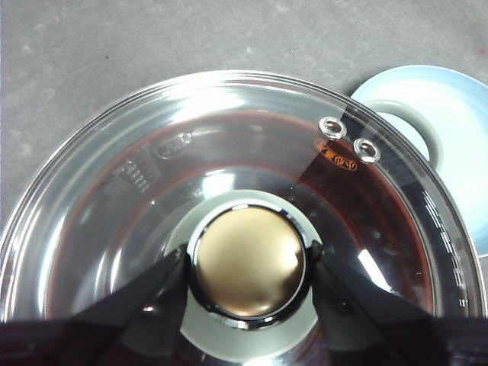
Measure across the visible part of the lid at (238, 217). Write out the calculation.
Real size ~ 22.6 cm
Opposite edges: (13, 215), (460, 220)
Apparent size = sqrt((460 - 13)**2 + (220 - 215)**2) = 447 px
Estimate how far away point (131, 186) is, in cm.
19.4
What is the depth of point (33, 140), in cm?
34.5
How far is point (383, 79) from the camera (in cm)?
37.2
